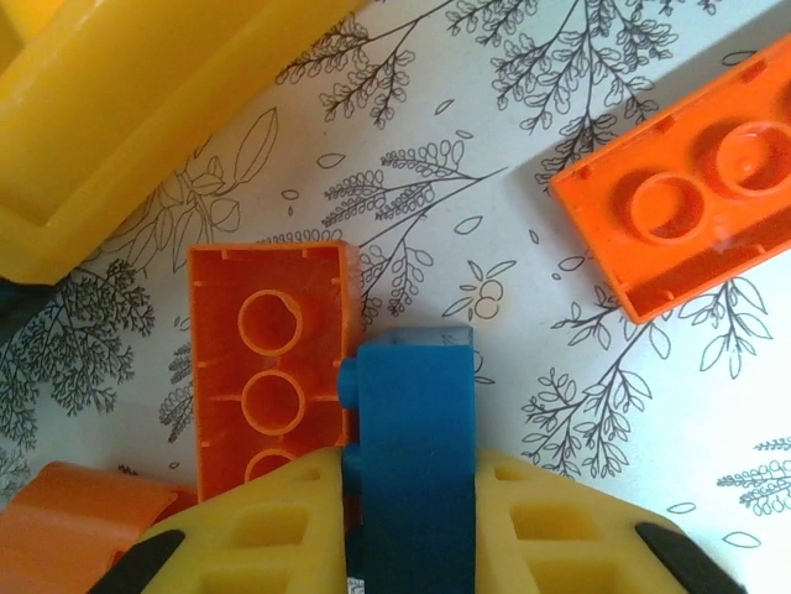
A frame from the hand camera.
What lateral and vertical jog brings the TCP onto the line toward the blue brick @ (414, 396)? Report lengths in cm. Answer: Right: 0.1 cm, then up: 2.1 cm
